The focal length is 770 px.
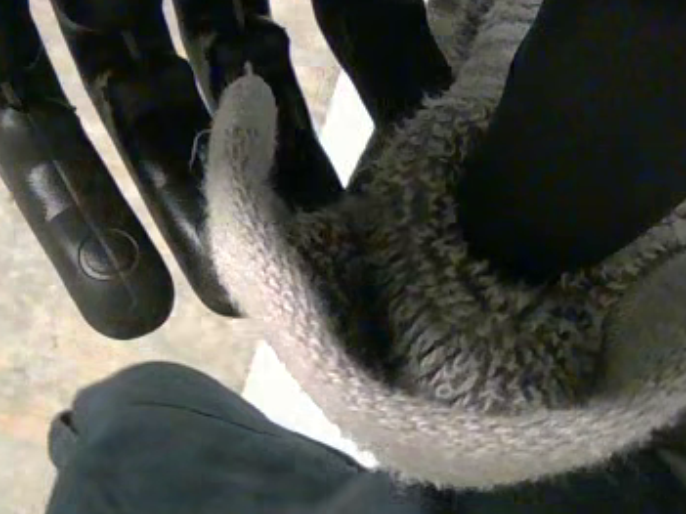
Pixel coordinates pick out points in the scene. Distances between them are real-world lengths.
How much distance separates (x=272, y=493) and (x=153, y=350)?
13.26 inches

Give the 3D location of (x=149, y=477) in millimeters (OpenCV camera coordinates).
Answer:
(-63, 72, 243)

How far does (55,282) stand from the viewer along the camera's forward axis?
0.566 m

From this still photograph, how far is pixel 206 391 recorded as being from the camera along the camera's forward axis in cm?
30.7

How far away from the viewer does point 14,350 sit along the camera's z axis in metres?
0.550

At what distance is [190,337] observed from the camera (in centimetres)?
60.3

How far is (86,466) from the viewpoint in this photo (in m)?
0.235

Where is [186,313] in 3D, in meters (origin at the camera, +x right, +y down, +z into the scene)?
(-0.123, 0.045, 0.603)

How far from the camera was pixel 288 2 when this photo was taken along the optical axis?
25.89 inches

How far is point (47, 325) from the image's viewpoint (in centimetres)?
56.1

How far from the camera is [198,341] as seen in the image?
0.605 meters

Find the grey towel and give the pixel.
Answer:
[483,337]
